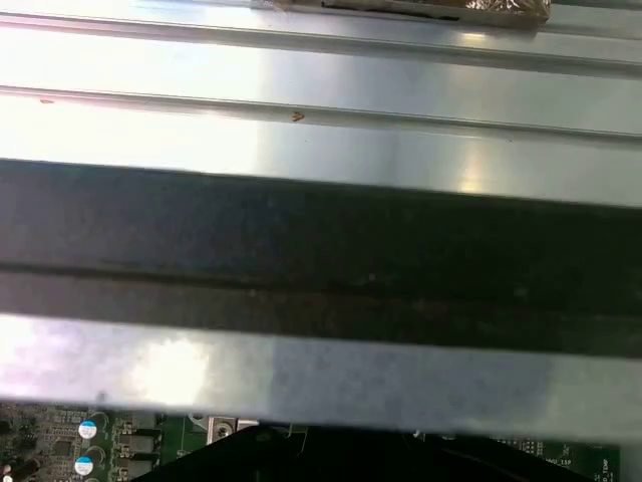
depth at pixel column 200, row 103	213 mm.
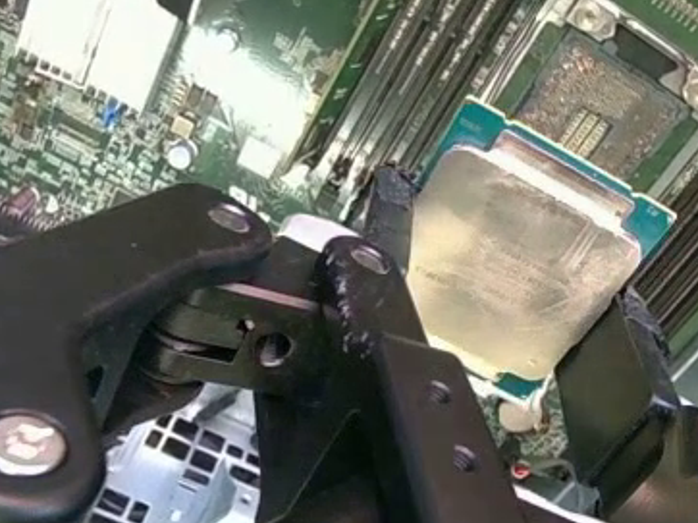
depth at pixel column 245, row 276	105 mm.
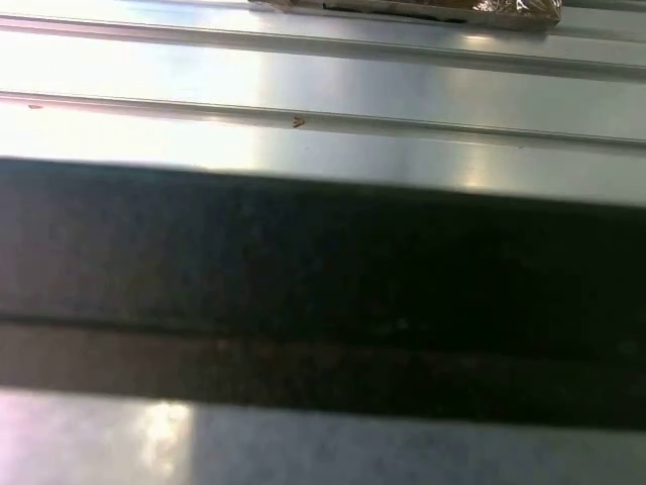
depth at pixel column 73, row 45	204 mm.
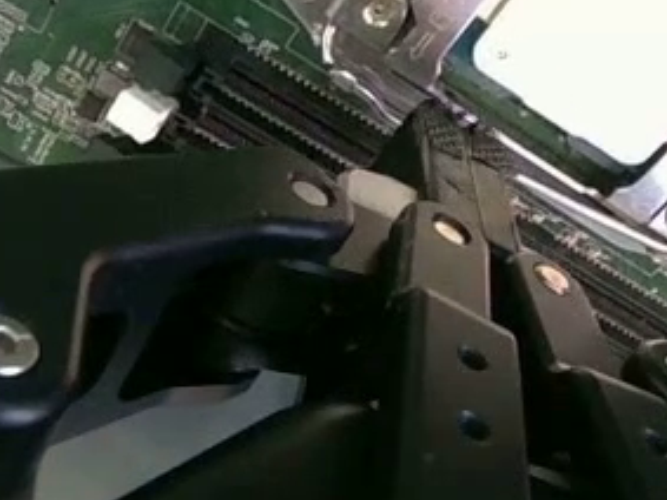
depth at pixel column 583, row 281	184 mm.
